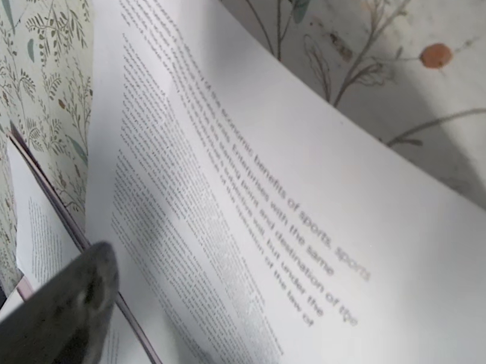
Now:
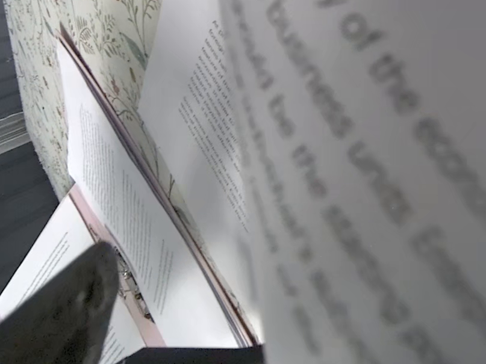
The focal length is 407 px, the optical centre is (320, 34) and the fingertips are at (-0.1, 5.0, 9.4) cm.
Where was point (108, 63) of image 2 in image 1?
[56, 160]
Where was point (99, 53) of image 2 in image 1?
[47, 151]
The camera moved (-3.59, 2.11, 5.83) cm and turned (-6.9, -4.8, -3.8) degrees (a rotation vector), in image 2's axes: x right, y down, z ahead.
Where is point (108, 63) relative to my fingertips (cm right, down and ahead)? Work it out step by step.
In image 1: (56, 160)
Lens distortion: small, but non-square pixels can throw off triangulation
Estimated depth ≈ 29.4 cm
Right of the camera ≈ -15.3 cm
Down from the camera ≈ 1.9 cm
Offset = (right, down, depth) - fingertips = (-15.3, 1.9, 29.4) - (-0.1, 5.0, 9.4) = (-15.2, -3.1, 20.0) cm
If I closed now, would that point be between the fingertips? no
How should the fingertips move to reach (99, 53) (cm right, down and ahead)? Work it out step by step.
In image 1: (47, 151)
Lens distortion: small, but non-square pixels can throw off triangulation
Estimated depth ≈ 30.3 cm
Right of the camera = (x - centre x) * depth / focal length = (99 - 320) * 30.3 / 407 = -16.5 cm
Down from the camera = (y - centre y) * depth / focal length = (53 - 34) * 30.3 / 407 = 1.4 cm
Offset = (right, down, depth) - fingertips = (-16.5, 1.4, 30.3) - (-0.1, 5.0, 9.4) = (-16.4, -3.6, 20.9) cm
If I closed now, would that point be between the fingertips? no
